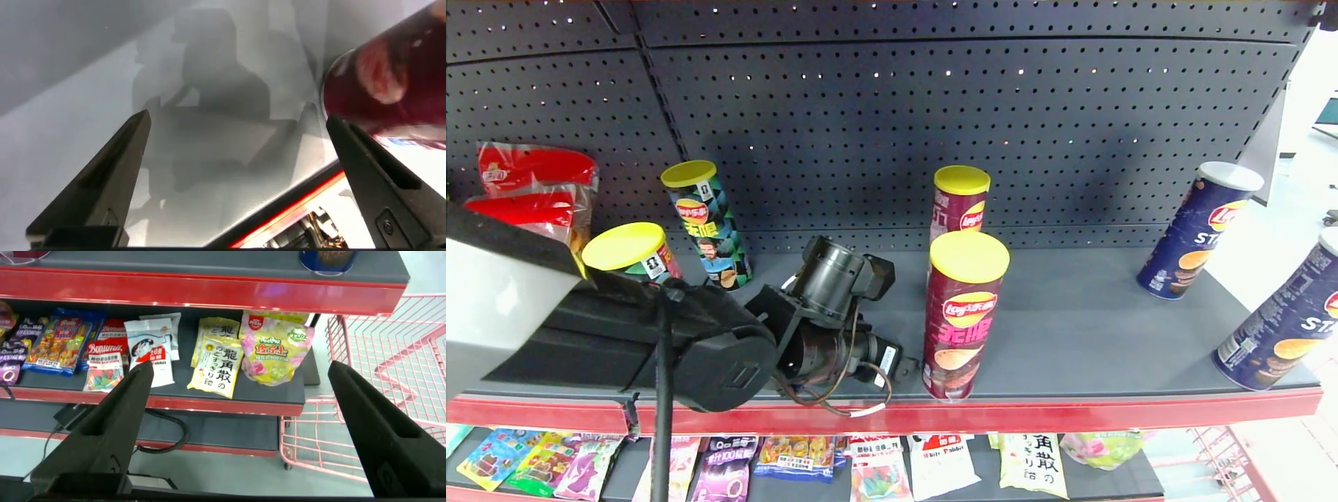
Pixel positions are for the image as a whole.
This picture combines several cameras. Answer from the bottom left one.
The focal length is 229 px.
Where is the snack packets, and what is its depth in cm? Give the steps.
Location: (216, 356)
Opposite edges: (197, 359), (237, 370)
Size in pixels = sqrt((237 - 197)^2 + (370 - 359)^2) = 41 px
Physical size: about 12.1 cm
Depth = focal length * physical size / size in pixels = 229 * 12.1 / 41 = 67.6 cm
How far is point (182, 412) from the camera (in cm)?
103.9
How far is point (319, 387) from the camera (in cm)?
117.5
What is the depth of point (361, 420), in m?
0.10
